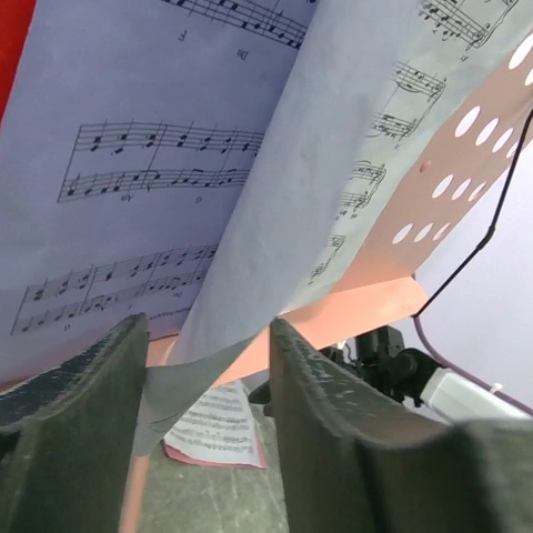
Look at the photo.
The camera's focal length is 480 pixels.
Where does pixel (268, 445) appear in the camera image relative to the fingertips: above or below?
Below

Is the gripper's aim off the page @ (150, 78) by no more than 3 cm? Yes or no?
No

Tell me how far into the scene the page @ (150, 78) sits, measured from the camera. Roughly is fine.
12 cm

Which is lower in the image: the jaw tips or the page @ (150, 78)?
The jaw tips

